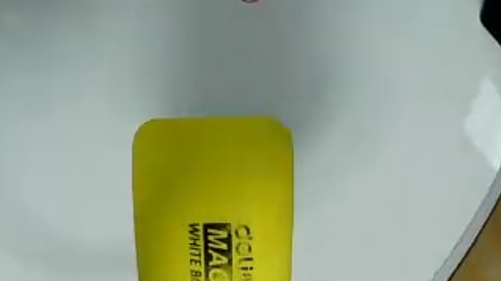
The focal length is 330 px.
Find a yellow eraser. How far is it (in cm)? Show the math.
Position in the image: (212, 176)
Opposite edges: (138, 269), (289, 269)
Apparent span = 289 − 138 = 151 px
True span ≈ 4.3 cm
Distance = focal length × true span / apparent span = 330 × 4.3 / 151 = 9.4 cm
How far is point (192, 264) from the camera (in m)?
0.089
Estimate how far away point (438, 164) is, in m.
0.215
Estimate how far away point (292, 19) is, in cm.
21.0
